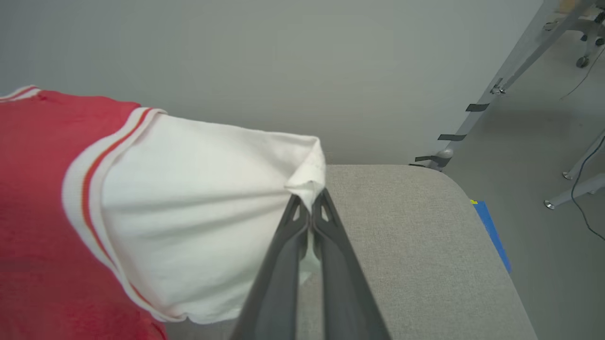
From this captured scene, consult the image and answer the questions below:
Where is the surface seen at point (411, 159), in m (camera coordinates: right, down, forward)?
(0.316, -0.028, 0.667)

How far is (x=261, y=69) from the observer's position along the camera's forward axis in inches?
17.92

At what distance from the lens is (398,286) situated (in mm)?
296

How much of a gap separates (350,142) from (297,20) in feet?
1.042

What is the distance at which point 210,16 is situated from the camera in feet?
1.252

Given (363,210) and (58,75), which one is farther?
(58,75)

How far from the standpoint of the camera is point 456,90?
0.491m

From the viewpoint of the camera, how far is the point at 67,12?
371 millimetres

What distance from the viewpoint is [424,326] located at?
268mm

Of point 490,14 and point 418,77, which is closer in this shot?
point 490,14

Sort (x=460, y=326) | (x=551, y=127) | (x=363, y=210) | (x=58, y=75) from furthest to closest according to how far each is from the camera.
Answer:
(x=551, y=127) → (x=58, y=75) → (x=363, y=210) → (x=460, y=326)

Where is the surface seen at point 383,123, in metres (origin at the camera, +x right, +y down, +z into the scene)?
(0.198, -0.113, 0.561)

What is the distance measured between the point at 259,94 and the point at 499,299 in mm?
526

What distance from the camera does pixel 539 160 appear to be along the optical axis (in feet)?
3.134

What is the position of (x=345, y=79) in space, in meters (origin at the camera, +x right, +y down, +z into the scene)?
(0.089, -0.185, 0.473)

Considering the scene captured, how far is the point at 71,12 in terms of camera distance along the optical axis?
0.369m

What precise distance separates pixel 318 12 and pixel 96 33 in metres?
0.400

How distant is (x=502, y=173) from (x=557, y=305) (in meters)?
0.494

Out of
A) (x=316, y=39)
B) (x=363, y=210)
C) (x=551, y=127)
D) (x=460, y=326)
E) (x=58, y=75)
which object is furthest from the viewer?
(x=551, y=127)

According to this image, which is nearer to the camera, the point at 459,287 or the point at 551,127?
the point at 459,287

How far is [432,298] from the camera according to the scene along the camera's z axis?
289 mm

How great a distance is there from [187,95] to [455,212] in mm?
570

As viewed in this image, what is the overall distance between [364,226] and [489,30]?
1.347ft
